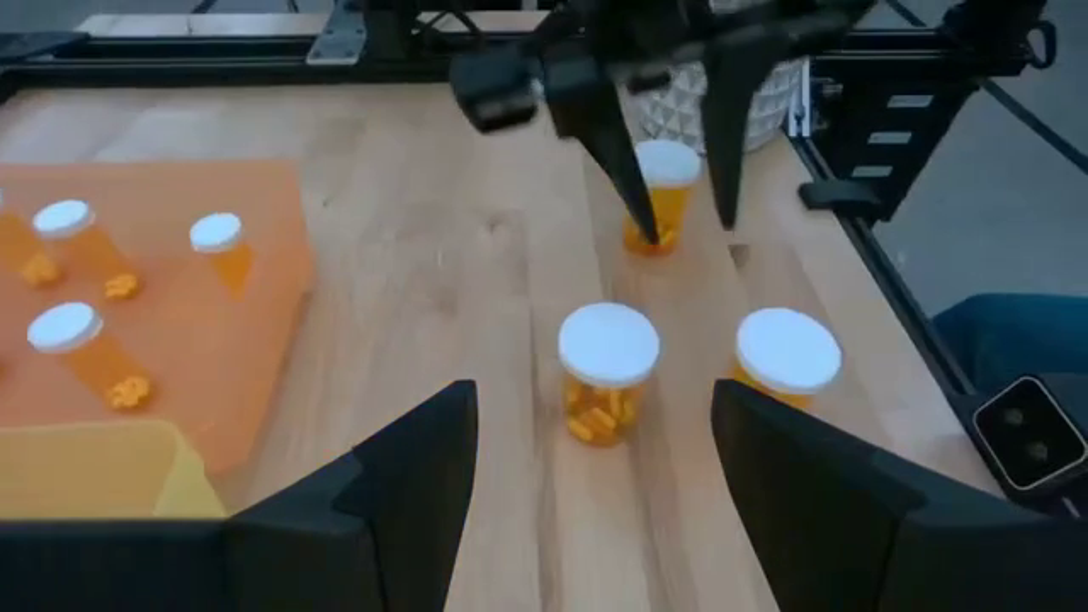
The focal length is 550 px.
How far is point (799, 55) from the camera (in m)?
0.265
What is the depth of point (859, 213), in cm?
41.2
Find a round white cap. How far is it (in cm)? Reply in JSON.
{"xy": [65, 325], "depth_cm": 25.2}
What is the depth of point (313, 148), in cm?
46.2
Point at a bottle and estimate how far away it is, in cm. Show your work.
Pixel: (609, 342)
Opposite edges: (565, 374), (650, 374)
Size in the image = 650 − 565 = 85 px
Real size ≈ 3.7 cm
Distance = focal length × real size / size in the image = 550 × 3.7 / 85 = 23.9 cm
